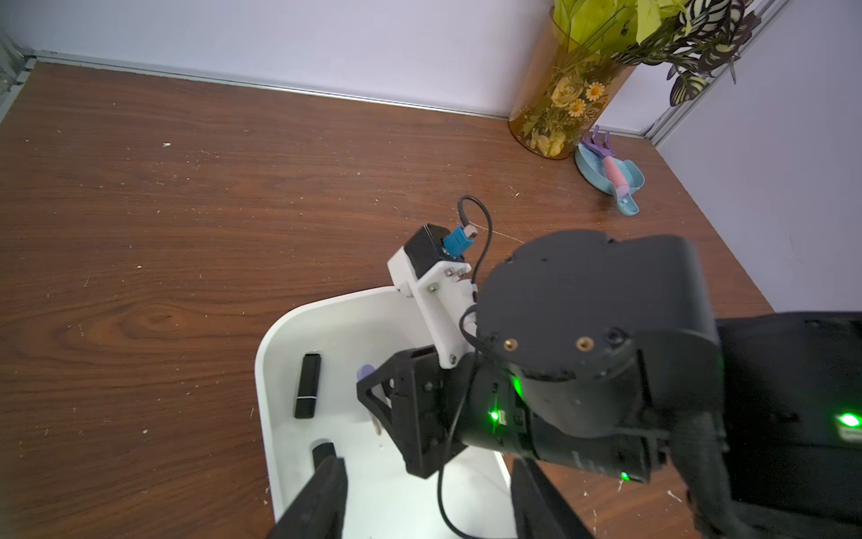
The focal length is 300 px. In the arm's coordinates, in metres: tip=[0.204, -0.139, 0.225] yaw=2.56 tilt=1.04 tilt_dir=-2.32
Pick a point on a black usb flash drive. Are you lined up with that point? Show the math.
Black usb flash drive: pixel (309, 386)
Where the gripper would land if it went straight down: (368, 474)
Gap right in the picture: about -0.063 m
Gap up in the picture: about 0.066 m
Picture right, in the arm's axes = (cos(yaw), sin(yaw)) = (cos(2.56), sin(2.56)) = (-0.836, 0.549)
Picture up, in the arm's axes = (-sin(yaw), cos(yaw)) = (-0.549, -0.836)
Move = gap right * picture right + gap up * picture up = -0.063 * (-0.836, 0.549) + 0.066 * (-0.549, -0.836) = (0.016, -0.090) m
Target = tip + move = (0.204, -0.139) + (0.016, -0.090) = (0.220, -0.229) m
Distance to move = sqrt(0.016^2 + (-0.090)^2) = 0.091 m
Lined up (within 0.02 m)? 0.091 >= 0.02, so no
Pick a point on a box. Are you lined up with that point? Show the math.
Box: pixel (261, 364)
Where the gripper would land if it went straight down: (368, 474)
Gap right in the picture: about -0.093 m
Gap up in the picture: about 0.065 m
Picture right, in the arm's axes = (cos(yaw), sin(yaw)) = (cos(2.56), sin(2.56)) = (-0.836, 0.549)
Picture up, in the arm's axes = (-sin(yaw), cos(yaw)) = (-0.549, -0.836)
Move = gap right * picture right + gap up * picture up = -0.093 * (-0.836, 0.549) + 0.065 * (-0.549, -0.836) = (0.042, -0.105) m
Target = tip + move = (0.204, -0.139) + (0.042, -0.105) = (0.246, -0.244) m
Distance to move = sqrt(0.042^2 + (-0.105)^2) = 0.113 m
Lined up (within 0.02 m)? 0.113 >= 0.02, so no
